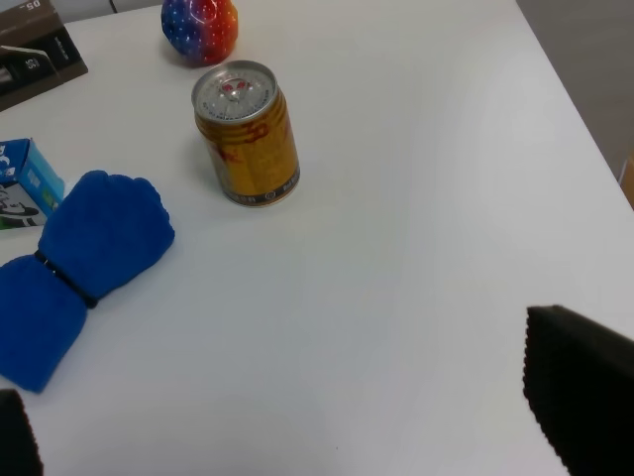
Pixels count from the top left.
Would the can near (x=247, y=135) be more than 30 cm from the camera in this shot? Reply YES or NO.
YES
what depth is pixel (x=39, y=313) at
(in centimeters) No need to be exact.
38 cm
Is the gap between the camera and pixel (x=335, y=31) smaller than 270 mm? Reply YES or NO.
NO
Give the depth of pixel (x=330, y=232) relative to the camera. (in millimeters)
454 mm
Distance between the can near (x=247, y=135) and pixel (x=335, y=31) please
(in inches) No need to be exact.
10 in
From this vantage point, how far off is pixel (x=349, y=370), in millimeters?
384 mm
